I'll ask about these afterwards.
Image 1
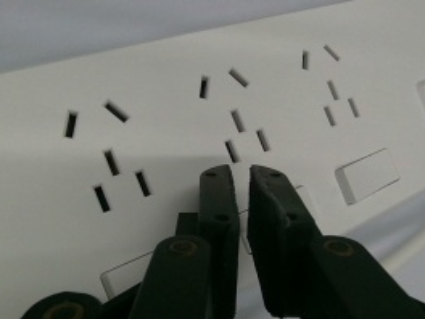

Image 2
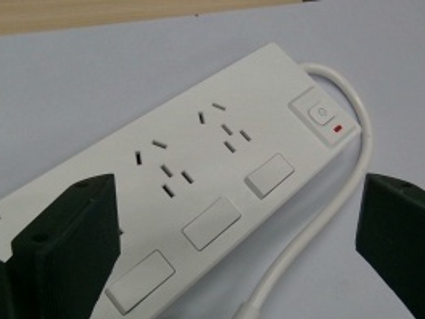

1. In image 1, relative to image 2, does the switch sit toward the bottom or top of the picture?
top
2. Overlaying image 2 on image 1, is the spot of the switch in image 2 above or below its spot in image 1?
below
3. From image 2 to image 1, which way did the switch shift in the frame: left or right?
right
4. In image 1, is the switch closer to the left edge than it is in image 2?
no
